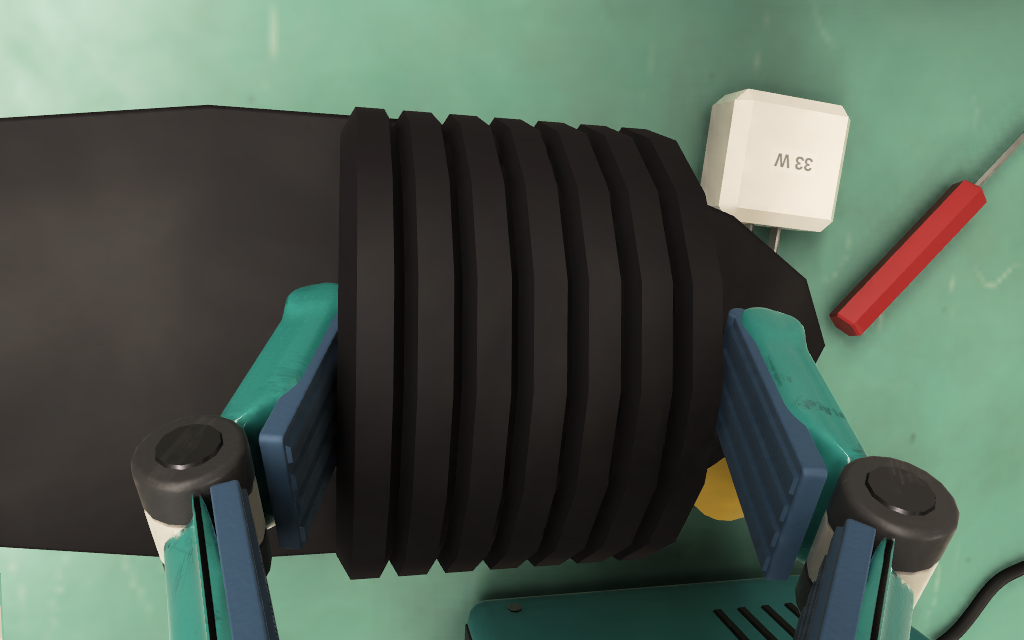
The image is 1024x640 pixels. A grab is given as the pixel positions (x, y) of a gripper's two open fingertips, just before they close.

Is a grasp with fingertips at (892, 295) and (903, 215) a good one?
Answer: No

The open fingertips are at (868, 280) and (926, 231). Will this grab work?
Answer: No

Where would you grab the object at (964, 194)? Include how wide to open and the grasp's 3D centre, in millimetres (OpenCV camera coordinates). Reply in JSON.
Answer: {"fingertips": [[876, 227], [918, 283]], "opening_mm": 36, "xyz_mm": [174, -29, 322]}

